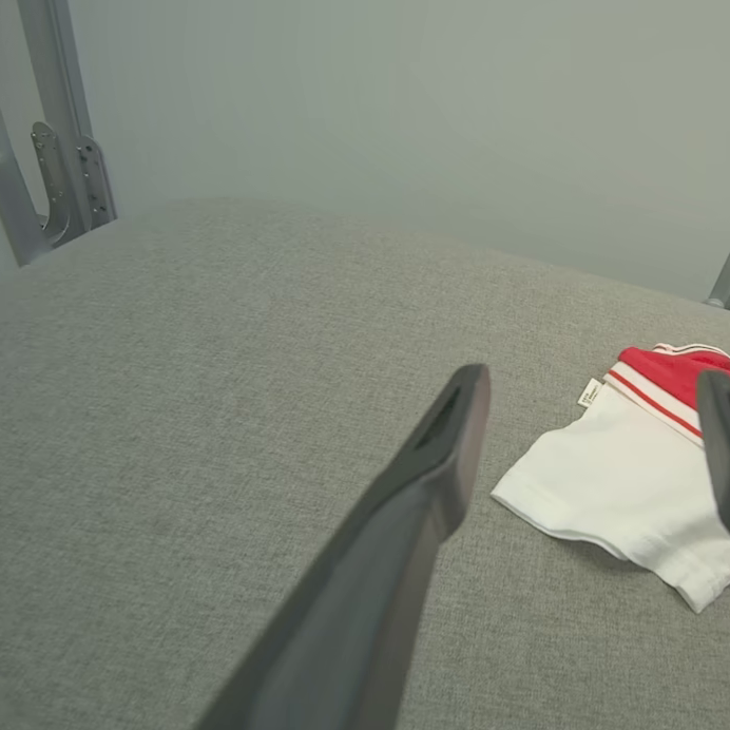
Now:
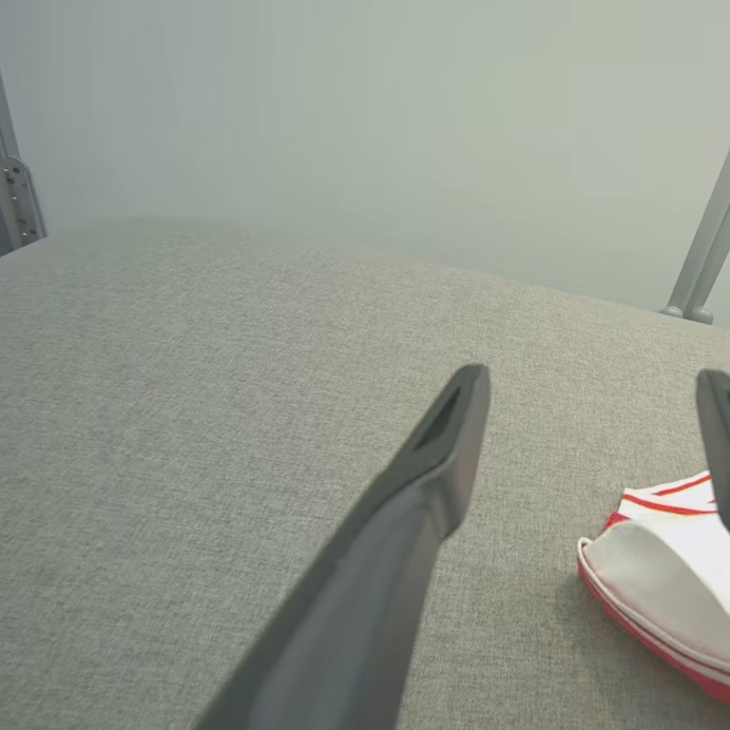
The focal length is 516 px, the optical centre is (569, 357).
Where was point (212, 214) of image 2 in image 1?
[271, 196]
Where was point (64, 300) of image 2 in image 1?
[157, 274]
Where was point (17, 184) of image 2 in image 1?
[89, 161]
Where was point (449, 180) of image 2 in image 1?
[500, 167]
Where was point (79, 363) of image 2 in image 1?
[177, 333]
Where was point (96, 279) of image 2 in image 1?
[184, 255]
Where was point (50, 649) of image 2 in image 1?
[170, 590]
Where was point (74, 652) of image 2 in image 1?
[192, 594]
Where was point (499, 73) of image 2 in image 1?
[553, 62]
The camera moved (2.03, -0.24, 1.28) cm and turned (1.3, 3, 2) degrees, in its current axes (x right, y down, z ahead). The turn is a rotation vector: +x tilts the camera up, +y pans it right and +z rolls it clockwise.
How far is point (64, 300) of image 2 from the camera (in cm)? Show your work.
Same point in image 1: (157, 274)
Lens distortion: too large to triangulate
Depth ≈ 29.5 cm
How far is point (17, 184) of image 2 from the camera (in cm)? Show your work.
Same point in image 1: (89, 161)
Lens distortion: too large to triangulate
Depth ≈ 66.5 cm
